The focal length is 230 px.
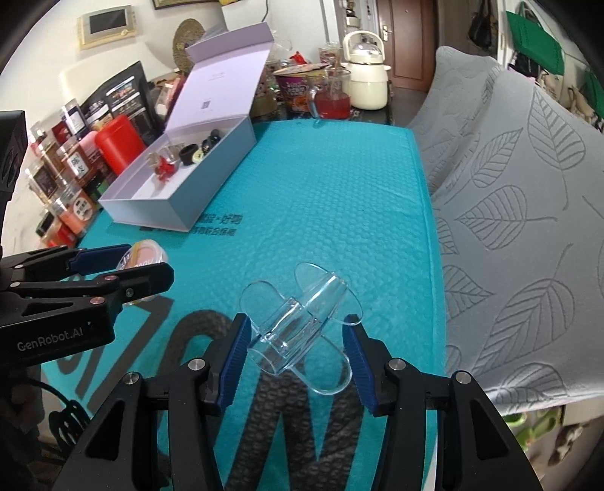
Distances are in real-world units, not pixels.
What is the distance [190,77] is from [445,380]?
0.667m

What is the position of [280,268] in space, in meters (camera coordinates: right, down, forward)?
(-0.016, 0.010, 0.225)

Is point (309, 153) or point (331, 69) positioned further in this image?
point (331, 69)

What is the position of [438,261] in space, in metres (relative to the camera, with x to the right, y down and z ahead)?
(0.136, 0.003, 0.193)

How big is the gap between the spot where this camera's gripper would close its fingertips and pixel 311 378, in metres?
0.066

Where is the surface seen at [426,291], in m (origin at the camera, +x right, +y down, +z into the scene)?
(0.115, 0.029, 0.182)

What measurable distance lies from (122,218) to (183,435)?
1.313 feet

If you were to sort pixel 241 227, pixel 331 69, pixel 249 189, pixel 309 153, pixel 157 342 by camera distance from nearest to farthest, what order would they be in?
pixel 157 342 → pixel 241 227 → pixel 249 189 → pixel 309 153 → pixel 331 69

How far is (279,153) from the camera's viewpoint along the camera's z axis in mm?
348

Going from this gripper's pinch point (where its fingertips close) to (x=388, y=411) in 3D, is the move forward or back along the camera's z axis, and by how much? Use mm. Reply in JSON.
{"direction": "back", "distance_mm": 69}

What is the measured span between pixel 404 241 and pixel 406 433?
20.0cm

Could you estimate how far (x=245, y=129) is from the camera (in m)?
0.348

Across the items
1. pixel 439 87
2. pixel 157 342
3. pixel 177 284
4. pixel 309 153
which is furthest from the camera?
pixel 439 87

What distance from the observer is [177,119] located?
39.3 cm

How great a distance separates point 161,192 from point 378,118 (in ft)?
1.518

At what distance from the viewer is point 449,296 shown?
0.286 meters

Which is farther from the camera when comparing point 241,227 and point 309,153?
point 309,153

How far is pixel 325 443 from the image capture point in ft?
0.421

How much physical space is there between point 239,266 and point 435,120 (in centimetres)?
71.0

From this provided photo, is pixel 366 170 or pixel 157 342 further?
pixel 366 170

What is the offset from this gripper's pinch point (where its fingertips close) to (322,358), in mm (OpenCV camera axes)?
(19, 43, 41)

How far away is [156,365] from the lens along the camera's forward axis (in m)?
0.181

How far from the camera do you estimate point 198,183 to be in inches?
10.91

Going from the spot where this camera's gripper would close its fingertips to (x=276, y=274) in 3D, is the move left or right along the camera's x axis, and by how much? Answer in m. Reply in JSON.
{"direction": "left", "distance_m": 0.021}

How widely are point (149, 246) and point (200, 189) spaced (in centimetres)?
16.0

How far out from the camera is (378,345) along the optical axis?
0.087 metres

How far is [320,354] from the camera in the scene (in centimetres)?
17.3
